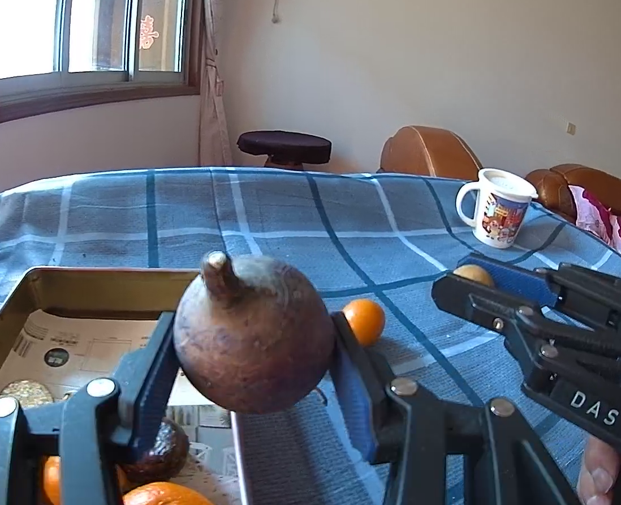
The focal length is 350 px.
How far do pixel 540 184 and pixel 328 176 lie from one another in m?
2.356

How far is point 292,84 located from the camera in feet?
7.574

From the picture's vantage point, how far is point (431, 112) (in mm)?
2269

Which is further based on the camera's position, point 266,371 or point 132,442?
point 266,371

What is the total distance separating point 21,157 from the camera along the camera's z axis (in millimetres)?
846

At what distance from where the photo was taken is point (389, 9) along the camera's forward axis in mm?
1976

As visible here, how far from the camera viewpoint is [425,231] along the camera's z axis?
0.479 meters

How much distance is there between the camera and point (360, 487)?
150mm

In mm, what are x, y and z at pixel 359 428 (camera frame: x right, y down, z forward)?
(14, 43, 78)

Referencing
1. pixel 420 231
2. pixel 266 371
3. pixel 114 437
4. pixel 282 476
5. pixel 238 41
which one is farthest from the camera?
pixel 238 41

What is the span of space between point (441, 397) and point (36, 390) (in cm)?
25.1

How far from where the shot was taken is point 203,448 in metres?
0.158

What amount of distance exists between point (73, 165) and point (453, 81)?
2.425m

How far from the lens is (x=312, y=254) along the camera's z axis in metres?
0.373

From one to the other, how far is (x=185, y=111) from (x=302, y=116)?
858 mm

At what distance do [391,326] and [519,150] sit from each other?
2.683 m

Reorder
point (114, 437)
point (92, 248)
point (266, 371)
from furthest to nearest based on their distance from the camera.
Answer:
point (92, 248)
point (266, 371)
point (114, 437)

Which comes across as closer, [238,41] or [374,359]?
[374,359]

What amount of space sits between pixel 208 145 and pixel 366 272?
220.3 centimetres

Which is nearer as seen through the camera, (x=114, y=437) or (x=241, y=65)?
(x=114, y=437)

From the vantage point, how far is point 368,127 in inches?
93.93

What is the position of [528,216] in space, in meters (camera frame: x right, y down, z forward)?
(0.381, -0.054, 0.511)

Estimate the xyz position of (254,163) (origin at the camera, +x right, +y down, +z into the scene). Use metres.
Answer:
(-0.390, -0.630, 2.371)
